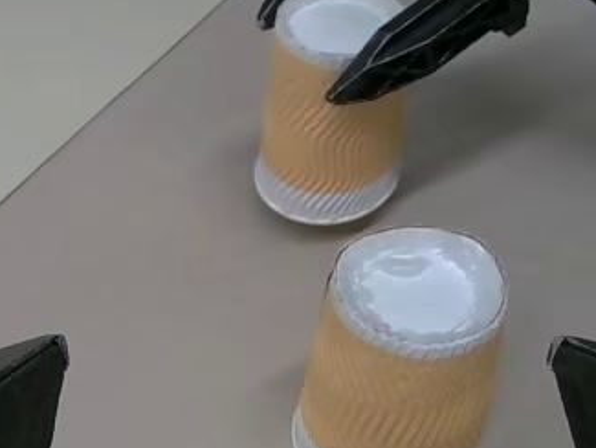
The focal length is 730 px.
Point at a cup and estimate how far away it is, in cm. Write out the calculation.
Location: (402, 368)
Edges: (312, 352), (493, 391)
Apparent size = sqrt((493 - 312)**2 + (391 - 352)**2) = 185 px
Physical size ~ 5.6 cm
Distance from the camera = focal length * physical size / apparent size = 730 * 5.6 / 185 = 22.1 cm
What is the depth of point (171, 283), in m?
0.327
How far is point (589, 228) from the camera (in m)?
0.347
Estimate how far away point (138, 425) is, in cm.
27.8
